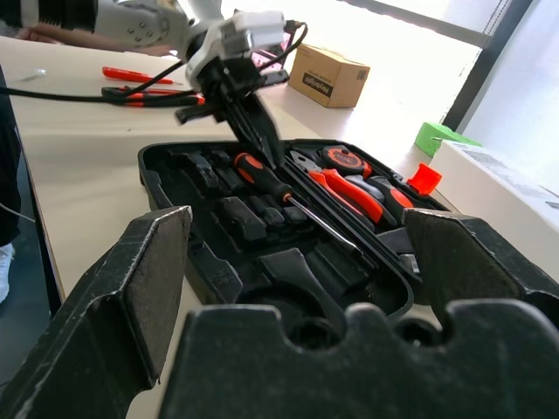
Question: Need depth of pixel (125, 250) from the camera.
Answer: 66 millimetres.

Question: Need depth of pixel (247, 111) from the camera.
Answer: 308 millimetres.

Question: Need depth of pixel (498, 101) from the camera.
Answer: 692 millimetres.

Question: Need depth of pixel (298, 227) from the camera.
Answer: 296 millimetres.

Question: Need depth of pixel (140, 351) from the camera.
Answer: 63 millimetres.

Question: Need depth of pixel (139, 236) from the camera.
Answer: 70 millimetres.

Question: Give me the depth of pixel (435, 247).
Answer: 85 millimetres.

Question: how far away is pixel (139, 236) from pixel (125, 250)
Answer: 5 millimetres.

